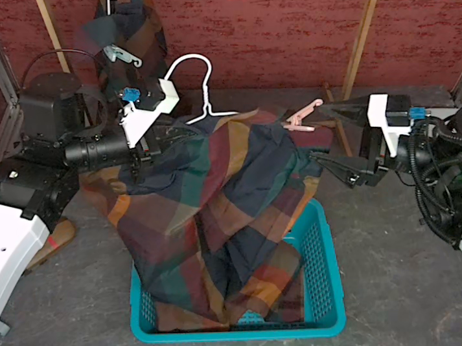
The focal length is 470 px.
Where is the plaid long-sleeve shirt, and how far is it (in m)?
(204, 215), 0.768 m
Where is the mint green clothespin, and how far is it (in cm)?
(113, 52), 69.8 cm
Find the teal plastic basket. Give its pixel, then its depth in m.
(324, 310), 0.816 m
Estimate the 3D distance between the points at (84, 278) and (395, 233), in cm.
64.3
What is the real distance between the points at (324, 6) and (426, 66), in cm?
34.6
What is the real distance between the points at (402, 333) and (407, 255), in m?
0.16
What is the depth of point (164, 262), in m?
0.71
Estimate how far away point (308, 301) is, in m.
0.88
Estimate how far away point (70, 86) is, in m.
0.53
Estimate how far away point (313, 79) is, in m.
1.22
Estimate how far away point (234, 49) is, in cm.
114.6
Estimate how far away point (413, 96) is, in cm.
122.1
